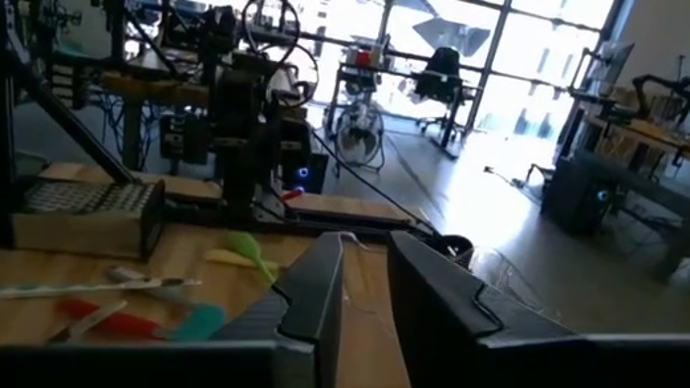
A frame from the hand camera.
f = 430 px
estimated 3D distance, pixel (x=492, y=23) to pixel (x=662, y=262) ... 115.1 inches.
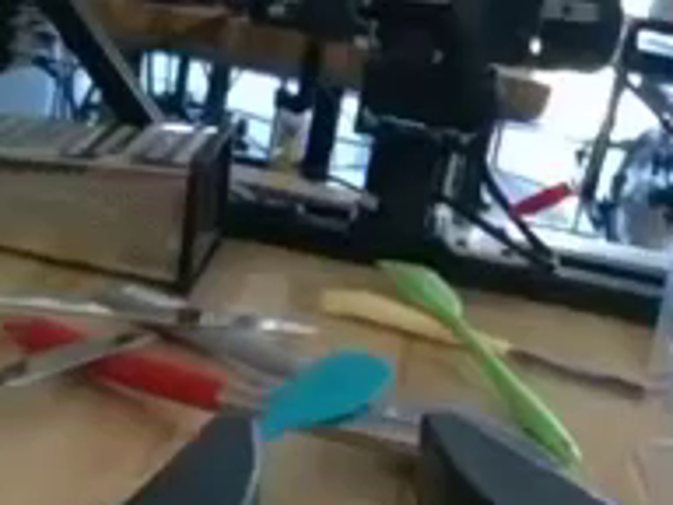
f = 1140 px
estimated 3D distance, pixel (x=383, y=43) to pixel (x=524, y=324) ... 8.2 inches.
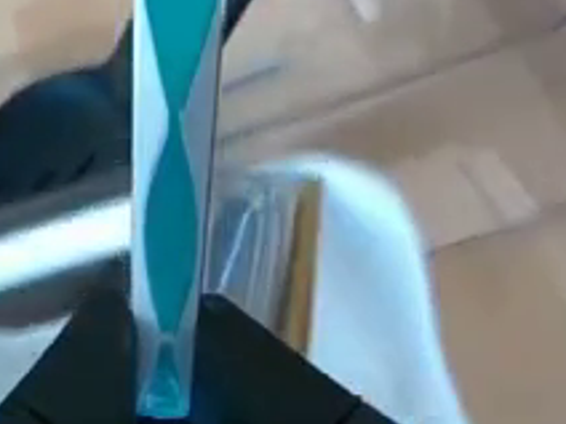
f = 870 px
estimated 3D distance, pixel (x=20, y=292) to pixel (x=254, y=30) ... 6.7 inches.
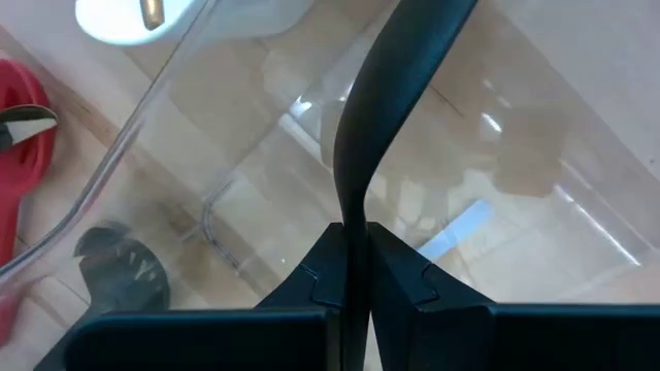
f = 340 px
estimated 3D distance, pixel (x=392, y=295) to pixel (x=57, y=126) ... 8.7 inches.
